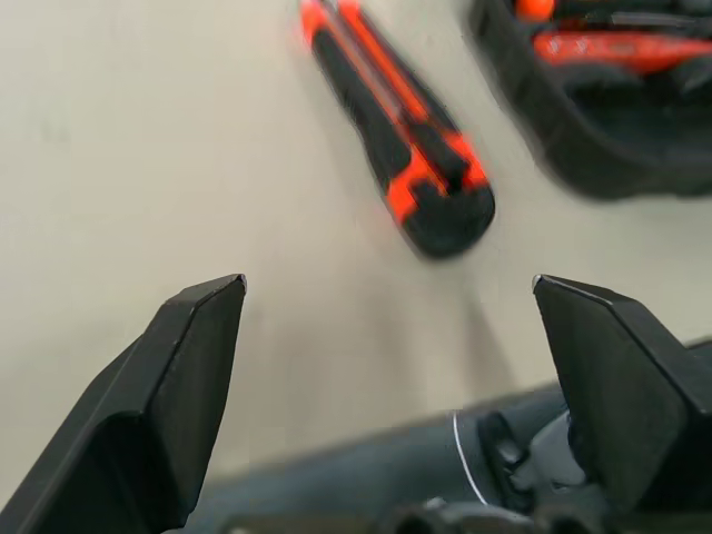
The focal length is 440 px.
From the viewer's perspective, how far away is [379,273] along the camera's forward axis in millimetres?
147

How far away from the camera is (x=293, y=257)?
0.473 feet

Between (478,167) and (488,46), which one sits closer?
(478,167)

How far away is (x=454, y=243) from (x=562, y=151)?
2.57 inches

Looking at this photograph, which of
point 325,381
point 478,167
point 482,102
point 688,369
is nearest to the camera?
point 688,369

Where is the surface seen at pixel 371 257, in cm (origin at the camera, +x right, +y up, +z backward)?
(0.6, 0.4, -14.8)

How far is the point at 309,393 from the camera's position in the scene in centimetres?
12.6

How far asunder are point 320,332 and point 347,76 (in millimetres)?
105

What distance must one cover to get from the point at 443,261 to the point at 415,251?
10 millimetres

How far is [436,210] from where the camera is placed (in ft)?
0.480

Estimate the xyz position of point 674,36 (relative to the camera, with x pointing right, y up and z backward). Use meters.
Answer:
(0.158, 0.115, -0.213)

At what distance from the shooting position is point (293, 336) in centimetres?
13.2

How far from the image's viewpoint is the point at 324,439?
0.123 metres

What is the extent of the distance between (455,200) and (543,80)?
0.068 metres

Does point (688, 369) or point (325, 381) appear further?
point (325, 381)

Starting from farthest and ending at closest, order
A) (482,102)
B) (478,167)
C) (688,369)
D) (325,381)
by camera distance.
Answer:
(482,102) → (478,167) → (325,381) → (688,369)

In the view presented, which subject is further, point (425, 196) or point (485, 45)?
point (485, 45)

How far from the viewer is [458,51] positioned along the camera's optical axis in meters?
0.206

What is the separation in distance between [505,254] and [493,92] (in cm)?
8.3

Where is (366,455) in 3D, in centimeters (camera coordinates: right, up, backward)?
(0.3, -5.2, -12.2)

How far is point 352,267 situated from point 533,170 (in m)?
0.089

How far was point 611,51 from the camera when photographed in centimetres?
19.2

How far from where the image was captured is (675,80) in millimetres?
201
